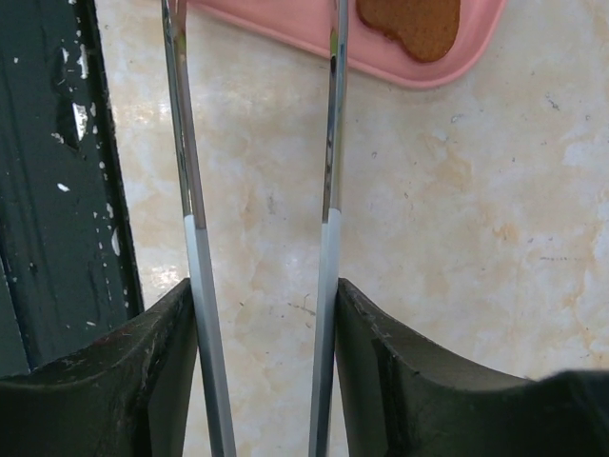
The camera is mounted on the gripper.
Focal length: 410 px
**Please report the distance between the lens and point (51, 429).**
About 3.6 cm.

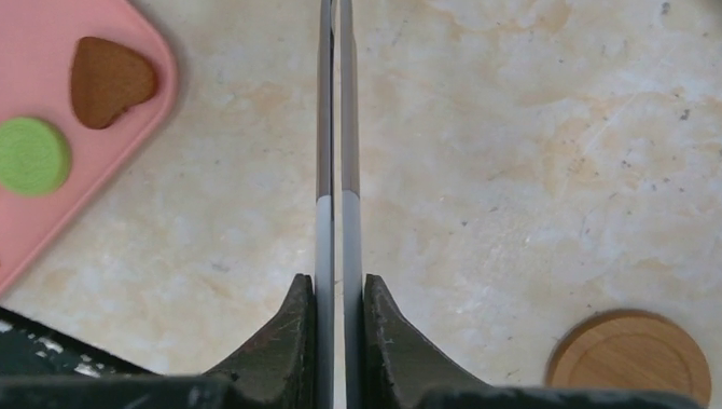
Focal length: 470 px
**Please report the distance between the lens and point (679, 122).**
About 25.1 cm.

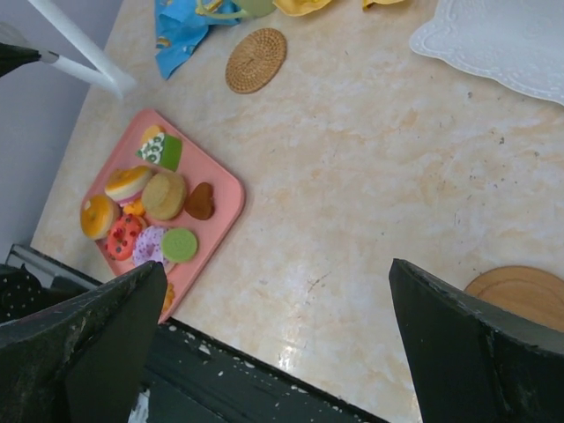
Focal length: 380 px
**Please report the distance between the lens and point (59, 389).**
About 7.9 cm.

